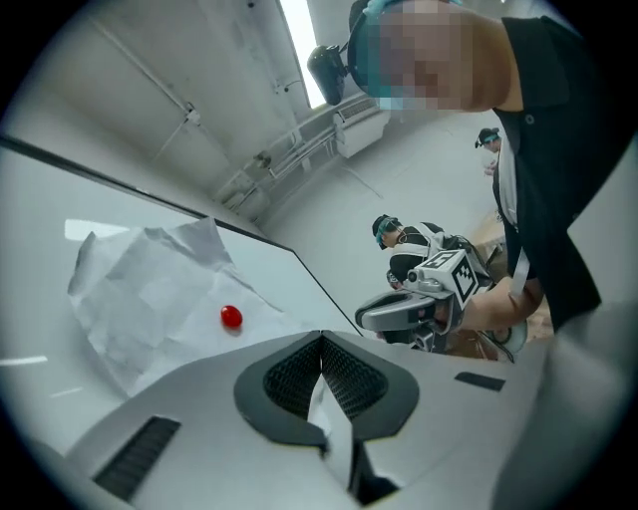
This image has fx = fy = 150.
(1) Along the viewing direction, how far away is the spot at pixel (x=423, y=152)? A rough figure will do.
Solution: About 7 ft from the camera.
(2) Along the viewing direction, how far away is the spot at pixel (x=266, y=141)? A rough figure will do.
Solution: About 5 ft from the camera.
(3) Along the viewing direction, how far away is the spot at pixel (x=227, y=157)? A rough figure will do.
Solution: About 4 ft from the camera.
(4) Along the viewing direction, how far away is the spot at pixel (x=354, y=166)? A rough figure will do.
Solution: About 8 ft from the camera.
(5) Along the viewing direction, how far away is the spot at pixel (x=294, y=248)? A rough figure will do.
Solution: About 8 ft from the camera.
